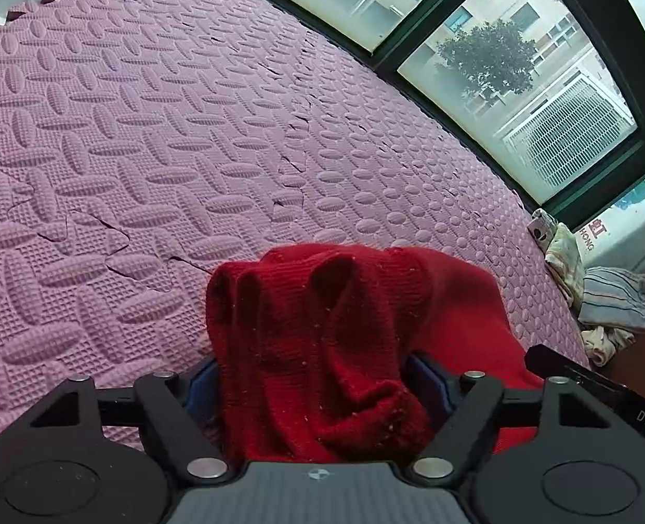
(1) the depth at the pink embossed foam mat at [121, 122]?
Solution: 20.9 cm
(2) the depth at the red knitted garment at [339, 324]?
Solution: 12.2 cm
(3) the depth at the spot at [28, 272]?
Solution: 12.8 cm
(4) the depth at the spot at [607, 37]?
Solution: 52.7 cm
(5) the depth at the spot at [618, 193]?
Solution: 80.7 cm
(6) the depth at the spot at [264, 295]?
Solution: 12.6 cm
